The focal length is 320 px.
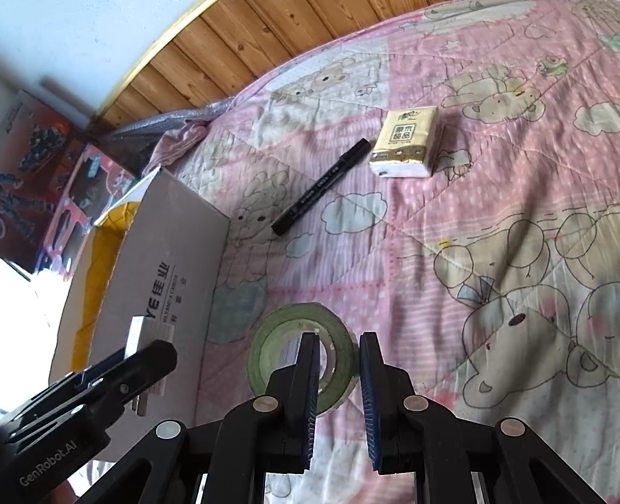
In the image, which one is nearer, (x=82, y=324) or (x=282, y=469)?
(x=282, y=469)

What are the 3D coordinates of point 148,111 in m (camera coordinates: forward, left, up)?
(0.683, 0.417, 0.356)

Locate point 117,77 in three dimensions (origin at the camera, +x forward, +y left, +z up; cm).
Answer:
(58.8, 48.0, 42.5)

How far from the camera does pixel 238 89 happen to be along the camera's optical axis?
615 millimetres

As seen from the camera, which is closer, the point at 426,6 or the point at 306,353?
the point at 306,353

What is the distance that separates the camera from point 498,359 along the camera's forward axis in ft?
0.532

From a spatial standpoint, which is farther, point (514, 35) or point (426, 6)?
point (426, 6)

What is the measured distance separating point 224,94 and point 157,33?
0.712 feet

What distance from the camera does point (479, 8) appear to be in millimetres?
339

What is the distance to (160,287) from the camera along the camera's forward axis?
11.51 inches

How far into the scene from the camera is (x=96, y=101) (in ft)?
2.143

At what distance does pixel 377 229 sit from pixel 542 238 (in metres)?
0.134

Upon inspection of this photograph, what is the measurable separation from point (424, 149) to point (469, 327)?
150 millimetres

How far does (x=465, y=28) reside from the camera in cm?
33.7

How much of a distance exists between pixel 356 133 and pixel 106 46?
0.647 meters

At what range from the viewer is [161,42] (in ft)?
1.669

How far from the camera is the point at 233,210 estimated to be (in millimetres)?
412

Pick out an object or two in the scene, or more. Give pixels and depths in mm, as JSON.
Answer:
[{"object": "quilt", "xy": [546, 166], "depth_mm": 195}, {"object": "charger", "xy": [145, 331], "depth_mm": 155}, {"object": "box", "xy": [168, 248], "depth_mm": 311}, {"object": "tape roll", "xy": [282, 341], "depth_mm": 132}, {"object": "marker", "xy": [321, 186], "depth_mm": 320}]
